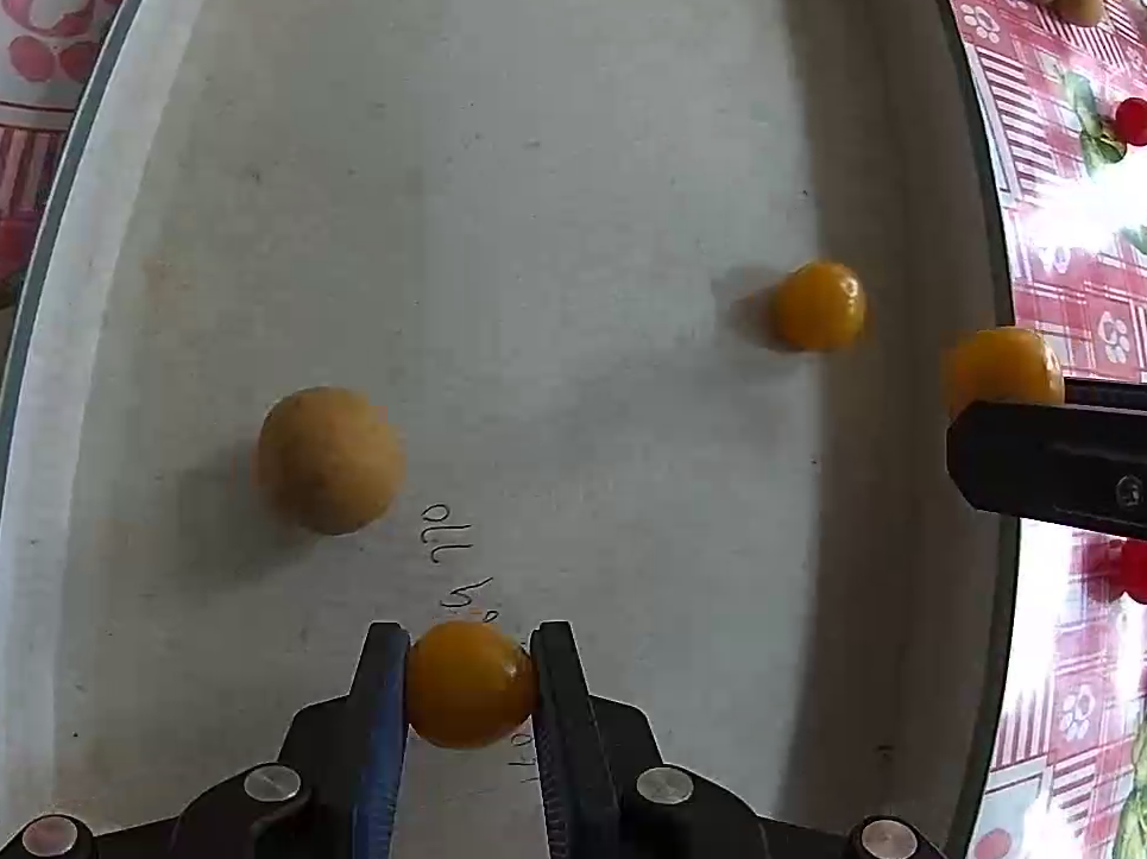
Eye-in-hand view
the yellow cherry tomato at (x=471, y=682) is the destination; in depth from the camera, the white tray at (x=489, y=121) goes closer
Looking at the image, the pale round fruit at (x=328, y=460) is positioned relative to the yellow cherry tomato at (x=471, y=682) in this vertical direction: up.
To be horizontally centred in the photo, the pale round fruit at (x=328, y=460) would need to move right.
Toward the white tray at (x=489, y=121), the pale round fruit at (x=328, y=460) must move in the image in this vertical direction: up.
